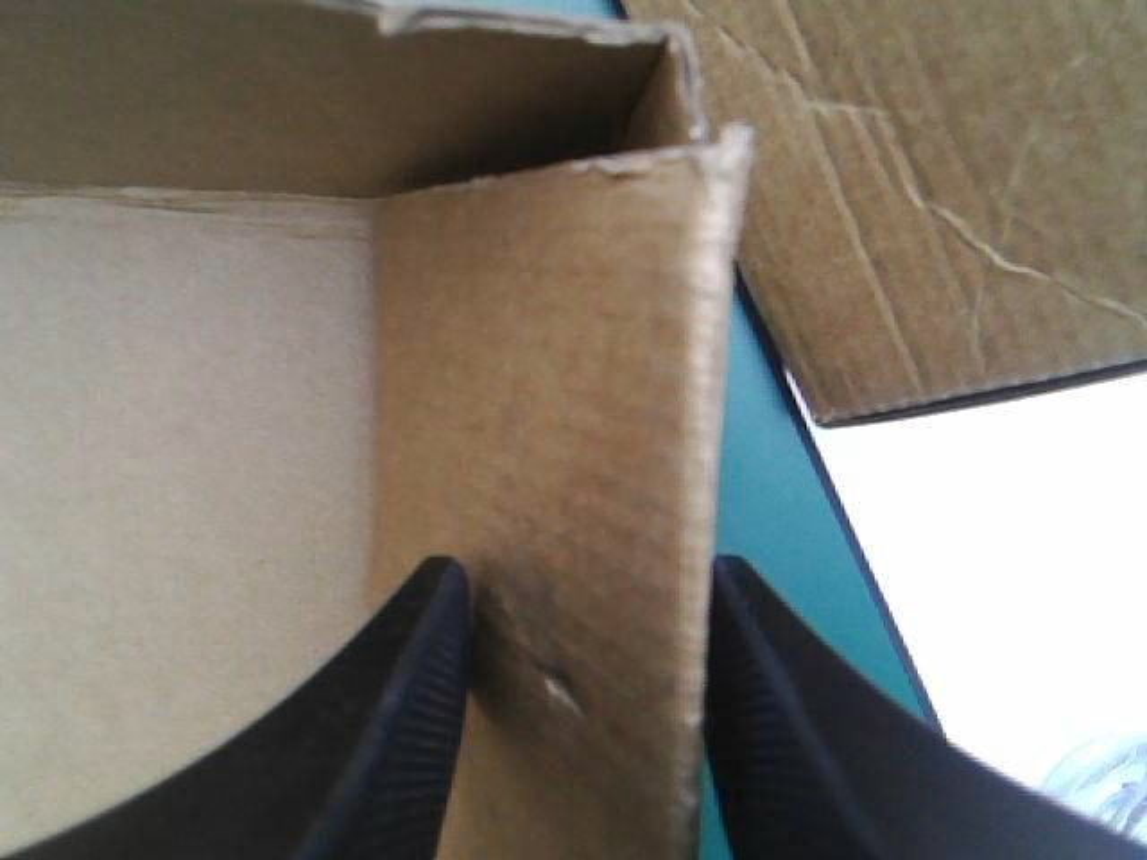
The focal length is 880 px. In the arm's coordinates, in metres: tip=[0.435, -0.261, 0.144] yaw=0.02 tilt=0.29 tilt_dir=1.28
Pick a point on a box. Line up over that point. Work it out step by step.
Box: at (244, 430)
Spot straight below the gripper: (581, 621)
Offset right in the picture ≈ -0.062 m
Offset up in the picture ≈ 0.017 m
Picture right, in the arm's axes = (cos(yaw), sin(yaw)) = (cos(0.02), sin(0.02)) = (1.000, 0.020)
Picture up, in the arm's axes = (-sin(yaw), cos(yaw)) = (-0.020, 1.000)
Move = offset right · picture right + offset up · picture up = -0.062 · (1.000, 0.020) + 0.017 · (-0.020, 1.000) = (-0.062, 0.016) m
New position = tip + move = (0.435, -0.261) + (-0.062, 0.016) = (0.373, -0.245) m
Distance to move = √((-0.062)² + 0.016²) = 0.064 m
Lined up to begin with (within 0.02 m)? 0.064 ≥ 0.02, so no
